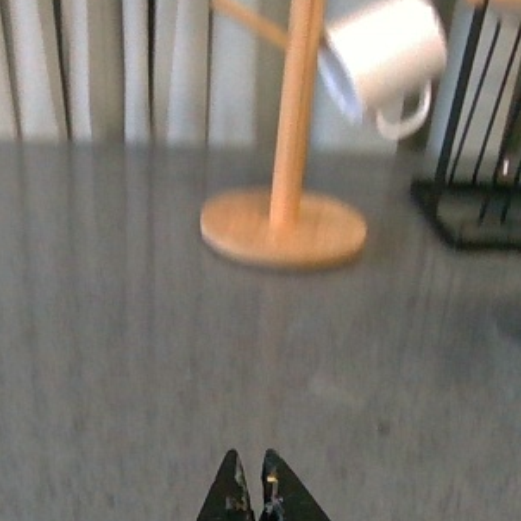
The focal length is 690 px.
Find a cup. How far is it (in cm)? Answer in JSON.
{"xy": [385, 54], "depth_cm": 44.1}
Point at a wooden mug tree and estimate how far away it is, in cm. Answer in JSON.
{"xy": [282, 226], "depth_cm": 51.8}
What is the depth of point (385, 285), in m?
0.473
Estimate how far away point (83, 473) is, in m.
0.305
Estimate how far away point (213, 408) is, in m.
0.349
